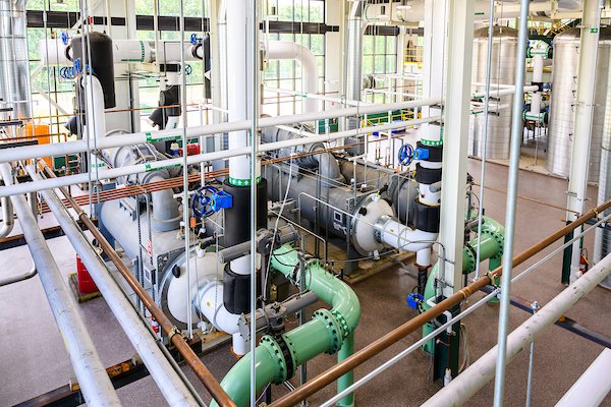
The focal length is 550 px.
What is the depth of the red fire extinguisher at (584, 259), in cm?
629.7
